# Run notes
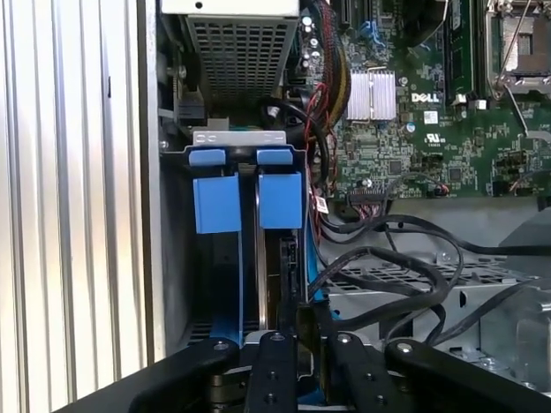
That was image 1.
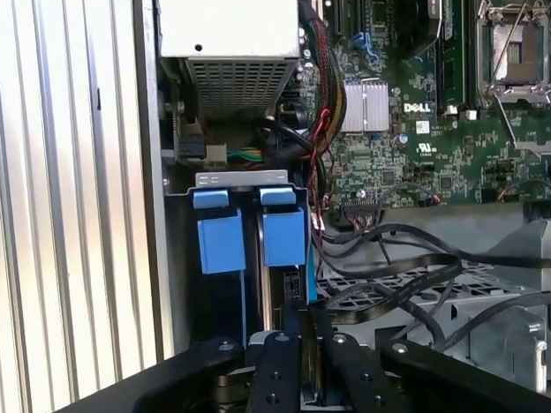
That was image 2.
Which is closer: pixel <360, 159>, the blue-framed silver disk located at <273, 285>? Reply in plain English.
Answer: It looks like the blue-framed silver disk located at <273, 285> is nearer.
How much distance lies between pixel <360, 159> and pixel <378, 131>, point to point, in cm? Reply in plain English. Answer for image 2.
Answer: Straight line: 3.0 cm.
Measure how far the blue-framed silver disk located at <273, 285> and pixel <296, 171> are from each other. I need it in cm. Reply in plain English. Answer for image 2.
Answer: 10.4 cm or so.
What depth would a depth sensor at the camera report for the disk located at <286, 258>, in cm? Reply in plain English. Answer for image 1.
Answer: Roughly 17.3 cm from the viewpoint.
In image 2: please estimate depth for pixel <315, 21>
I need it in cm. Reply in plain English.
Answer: It's roughly 23.7 cm from the lens.
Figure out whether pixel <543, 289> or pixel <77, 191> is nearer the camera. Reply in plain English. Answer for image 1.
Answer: It looks like pixel <543, 289> is nearer.
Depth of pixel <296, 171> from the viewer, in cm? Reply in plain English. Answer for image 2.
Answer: Roughly 25.6 cm.
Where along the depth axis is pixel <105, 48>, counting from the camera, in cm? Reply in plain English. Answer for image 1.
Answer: 30.7 cm or so.
